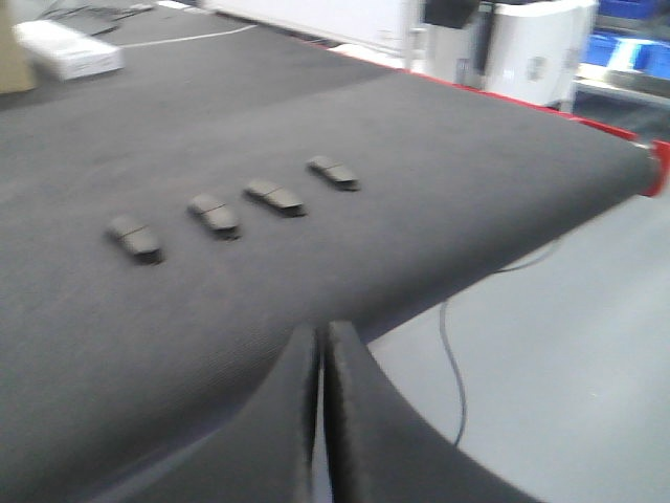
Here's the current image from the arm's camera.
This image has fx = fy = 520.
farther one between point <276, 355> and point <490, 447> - Point <490, 447>
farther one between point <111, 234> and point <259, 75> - Point <259, 75>
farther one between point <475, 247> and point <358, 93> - Point <358, 93>
